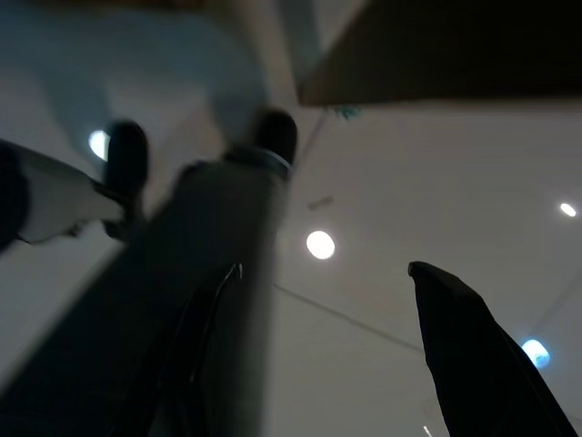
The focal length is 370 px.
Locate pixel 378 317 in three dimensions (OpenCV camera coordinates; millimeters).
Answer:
(171, 201, 712)

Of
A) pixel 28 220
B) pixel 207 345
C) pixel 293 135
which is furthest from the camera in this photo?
pixel 293 135

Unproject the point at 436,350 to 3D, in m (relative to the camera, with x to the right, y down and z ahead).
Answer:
(0.038, 0.036, 0.096)

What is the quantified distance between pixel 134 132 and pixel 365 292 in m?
0.482

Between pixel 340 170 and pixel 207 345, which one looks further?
pixel 340 170

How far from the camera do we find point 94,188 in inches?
17.30

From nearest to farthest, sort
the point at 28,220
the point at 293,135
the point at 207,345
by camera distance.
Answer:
1. the point at 207,345
2. the point at 28,220
3. the point at 293,135

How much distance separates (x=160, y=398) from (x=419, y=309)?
7.7 cm

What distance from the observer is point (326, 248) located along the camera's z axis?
0.641 m

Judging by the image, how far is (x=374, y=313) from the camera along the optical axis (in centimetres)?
70.9

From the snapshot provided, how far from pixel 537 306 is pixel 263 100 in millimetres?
627

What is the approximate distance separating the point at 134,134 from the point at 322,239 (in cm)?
34.0

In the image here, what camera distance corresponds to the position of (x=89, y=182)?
0.432m

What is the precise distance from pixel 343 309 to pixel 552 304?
39.5 centimetres

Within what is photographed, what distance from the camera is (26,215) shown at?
33.0 centimetres

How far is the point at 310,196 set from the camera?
61.7 cm

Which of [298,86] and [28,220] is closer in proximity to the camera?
[28,220]

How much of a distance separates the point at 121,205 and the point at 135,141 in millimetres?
100

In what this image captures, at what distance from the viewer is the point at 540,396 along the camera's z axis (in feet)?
0.228

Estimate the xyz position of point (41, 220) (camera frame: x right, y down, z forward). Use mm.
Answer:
(-238, 7, 350)

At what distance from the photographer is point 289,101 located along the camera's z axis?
1.866 feet

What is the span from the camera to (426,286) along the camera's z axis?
0.108 metres

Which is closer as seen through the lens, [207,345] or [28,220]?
[207,345]
